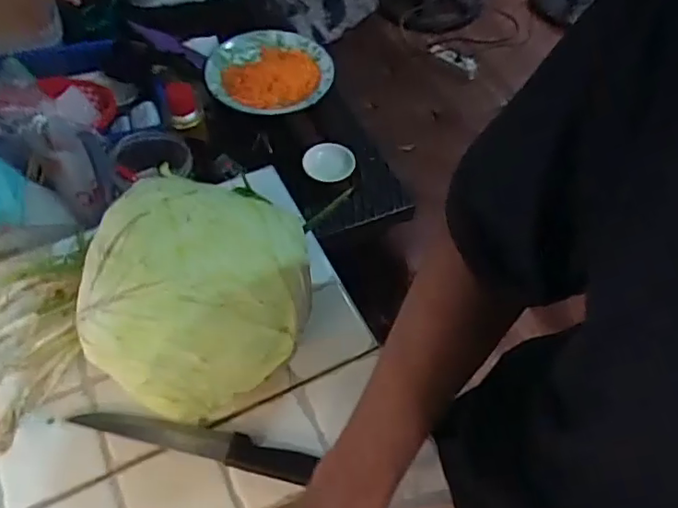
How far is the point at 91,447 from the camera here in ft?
1.553

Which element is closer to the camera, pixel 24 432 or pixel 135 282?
pixel 135 282

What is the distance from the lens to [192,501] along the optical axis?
0.458 m

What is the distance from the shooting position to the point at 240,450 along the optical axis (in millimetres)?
467

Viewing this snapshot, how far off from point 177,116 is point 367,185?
0.302m

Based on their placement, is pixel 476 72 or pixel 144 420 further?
pixel 476 72

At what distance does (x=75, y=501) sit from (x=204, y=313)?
0.190 metres

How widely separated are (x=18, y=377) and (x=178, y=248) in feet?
0.671

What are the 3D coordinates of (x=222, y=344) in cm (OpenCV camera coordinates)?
(-8.6, 6.7, 42.8)

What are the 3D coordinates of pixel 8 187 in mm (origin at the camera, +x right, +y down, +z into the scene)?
(-317, -64, 557)

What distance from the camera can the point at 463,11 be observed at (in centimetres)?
250.7

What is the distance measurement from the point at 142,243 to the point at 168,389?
11.0 centimetres

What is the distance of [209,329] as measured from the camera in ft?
1.386

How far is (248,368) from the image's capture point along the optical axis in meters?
0.440

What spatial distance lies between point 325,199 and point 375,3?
983mm

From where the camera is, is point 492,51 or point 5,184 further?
point 492,51

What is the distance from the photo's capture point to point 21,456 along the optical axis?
0.468 m

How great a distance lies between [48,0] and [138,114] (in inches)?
8.08

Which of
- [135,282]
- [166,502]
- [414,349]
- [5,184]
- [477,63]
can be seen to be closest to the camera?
[414,349]

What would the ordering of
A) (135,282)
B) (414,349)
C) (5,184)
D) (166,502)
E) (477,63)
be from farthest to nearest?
1. (477,63)
2. (5,184)
3. (166,502)
4. (135,282)
5. (414,349)

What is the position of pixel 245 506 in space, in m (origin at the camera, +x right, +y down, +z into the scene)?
(-0.074, 0.199, 0.457)

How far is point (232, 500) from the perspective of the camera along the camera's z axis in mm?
458

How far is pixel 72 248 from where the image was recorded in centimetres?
57.0
